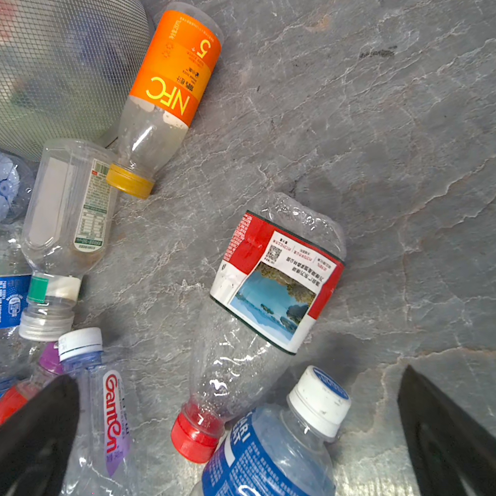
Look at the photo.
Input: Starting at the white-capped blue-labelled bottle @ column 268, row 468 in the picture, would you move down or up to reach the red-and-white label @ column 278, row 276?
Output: up
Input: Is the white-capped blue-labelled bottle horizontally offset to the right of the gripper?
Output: yes
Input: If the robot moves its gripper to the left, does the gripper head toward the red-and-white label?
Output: no
